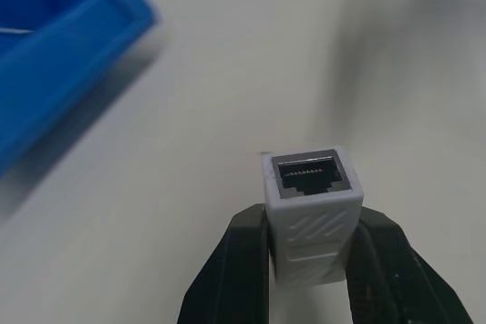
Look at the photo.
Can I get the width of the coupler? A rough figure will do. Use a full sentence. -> Side to side, the width of the coupler is about 2 centimetres.
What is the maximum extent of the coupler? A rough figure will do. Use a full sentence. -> The actual length of the coupler is close to 3 centimetres.
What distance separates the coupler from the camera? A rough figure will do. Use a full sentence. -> The distance between the lens and the coupler is 8 centimetres.
